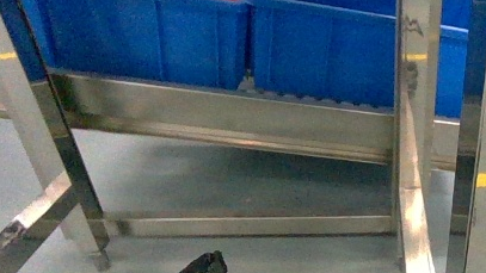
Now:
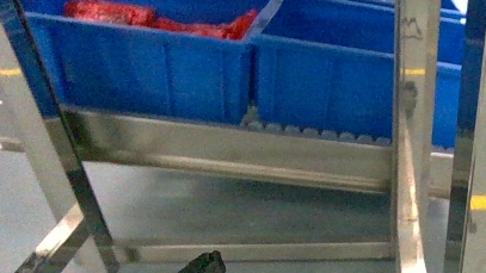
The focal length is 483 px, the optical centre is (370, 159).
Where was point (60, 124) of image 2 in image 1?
[48, 89]
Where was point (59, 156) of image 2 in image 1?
[46, 123]
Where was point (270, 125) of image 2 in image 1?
[267, 93]
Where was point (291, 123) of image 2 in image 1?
[289, 91]
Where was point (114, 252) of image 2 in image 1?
[104, 224]
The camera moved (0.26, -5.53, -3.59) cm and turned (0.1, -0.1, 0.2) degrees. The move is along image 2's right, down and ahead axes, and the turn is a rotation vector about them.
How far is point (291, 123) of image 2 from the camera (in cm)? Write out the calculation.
Match in image 1: (289, 91)
Lens distortion: small
Corrected for the turn = (289, 91) rotated by (-0.1, 0.1, -0.2) degrees = (290, 92)
Shift in y = 92 − 123 = -31 px
Pixels from centre = 92 − 159 = -67 px
Depth = (focal length × move down − pixels from centre × move ahead) / shift = (483 × (-5.53) − (-67) × (-3.59)) / (-31) = (-2670.99 − 240.53) / (-31) = -2911.52 / (-31) = 93.9 cm
